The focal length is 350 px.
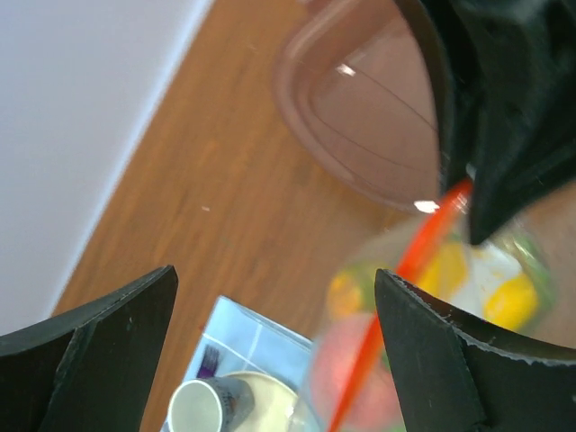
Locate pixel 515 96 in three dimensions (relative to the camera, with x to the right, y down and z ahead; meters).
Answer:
(0.067, -0.037, 0.106)

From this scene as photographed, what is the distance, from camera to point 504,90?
108 millimetres

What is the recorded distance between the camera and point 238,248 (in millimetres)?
503

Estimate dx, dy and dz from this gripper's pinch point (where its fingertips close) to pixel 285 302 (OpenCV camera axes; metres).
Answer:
(-0.002, 0.085, 0.309)

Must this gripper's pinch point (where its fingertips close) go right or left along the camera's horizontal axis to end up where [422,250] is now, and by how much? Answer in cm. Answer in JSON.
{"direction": "right", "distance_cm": 6.6}

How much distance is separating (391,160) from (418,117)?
0.067m

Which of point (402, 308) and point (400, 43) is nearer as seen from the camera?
point (402, 308)

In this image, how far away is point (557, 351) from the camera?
71mm

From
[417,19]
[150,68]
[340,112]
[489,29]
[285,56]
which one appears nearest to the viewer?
[489,29]

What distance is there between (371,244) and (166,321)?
33.4 cm

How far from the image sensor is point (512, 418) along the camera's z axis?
2.35 inches

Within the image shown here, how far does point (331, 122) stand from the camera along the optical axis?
1.635 ft

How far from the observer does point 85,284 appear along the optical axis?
0.594 m

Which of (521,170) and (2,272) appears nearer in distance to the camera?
(521,170)

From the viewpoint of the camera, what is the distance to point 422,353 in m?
0.096

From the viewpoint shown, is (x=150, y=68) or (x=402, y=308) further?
(x=150, y=68)

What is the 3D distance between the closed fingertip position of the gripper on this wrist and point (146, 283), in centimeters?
5.1

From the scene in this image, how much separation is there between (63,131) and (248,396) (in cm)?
46.9

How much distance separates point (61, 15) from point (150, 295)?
21.32 inches

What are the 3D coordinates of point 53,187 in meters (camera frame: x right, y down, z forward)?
(-0.377, -0.049, 0.544)

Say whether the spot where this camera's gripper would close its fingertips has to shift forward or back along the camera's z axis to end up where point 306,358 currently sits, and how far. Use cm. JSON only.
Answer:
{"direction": "forward", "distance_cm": 27.7}

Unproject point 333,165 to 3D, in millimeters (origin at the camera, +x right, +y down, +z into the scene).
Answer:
(54, -73, 480)

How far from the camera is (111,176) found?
62.2 centimetres

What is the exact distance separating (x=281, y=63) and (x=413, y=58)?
0.202 metres

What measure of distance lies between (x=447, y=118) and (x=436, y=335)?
0.306 ft

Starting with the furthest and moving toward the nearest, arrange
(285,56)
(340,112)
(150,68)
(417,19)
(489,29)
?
(150,68) → (285,56) → (340,112) → (417,19) → (489,29)

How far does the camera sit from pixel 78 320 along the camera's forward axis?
0.087 meters
